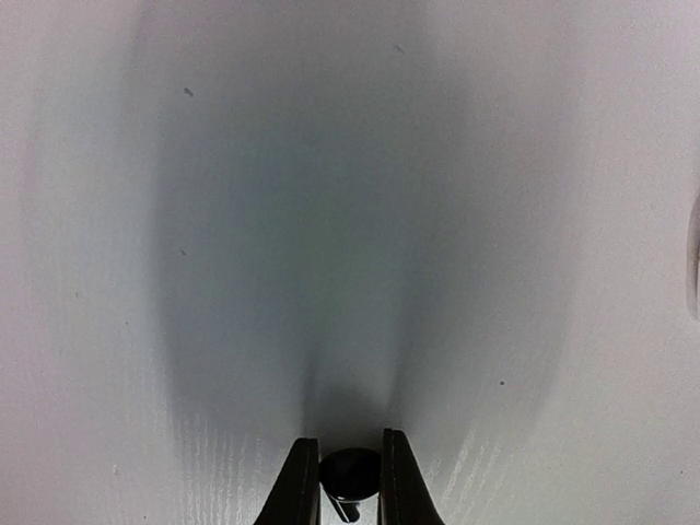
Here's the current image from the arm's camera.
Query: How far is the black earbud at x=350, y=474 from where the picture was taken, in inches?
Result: About 3.5 inches from the camera.
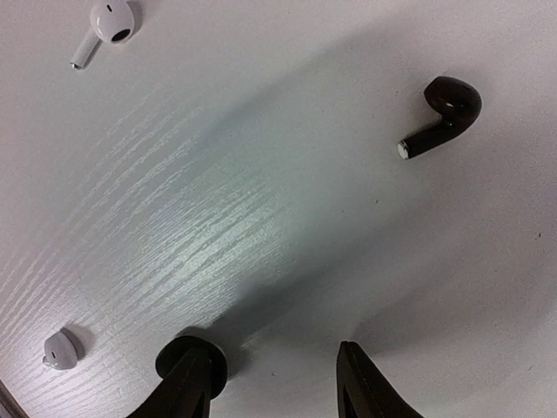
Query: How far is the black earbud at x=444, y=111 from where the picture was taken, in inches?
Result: About 3.0 inches from the camera.
